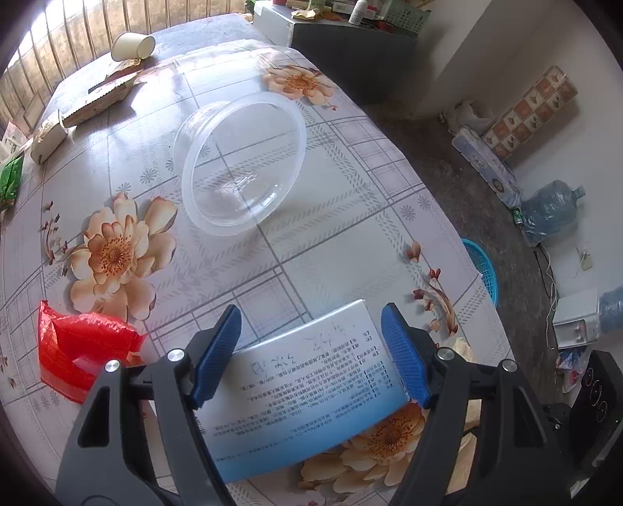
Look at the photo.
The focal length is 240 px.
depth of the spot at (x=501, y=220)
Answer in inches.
36.3 in
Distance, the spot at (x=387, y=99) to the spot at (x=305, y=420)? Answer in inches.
50.4 in
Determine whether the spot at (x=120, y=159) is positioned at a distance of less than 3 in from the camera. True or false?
false
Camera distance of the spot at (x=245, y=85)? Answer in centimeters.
20.4 cm
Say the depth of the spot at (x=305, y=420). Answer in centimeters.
9.2 cm
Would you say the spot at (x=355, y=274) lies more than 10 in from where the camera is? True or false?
false
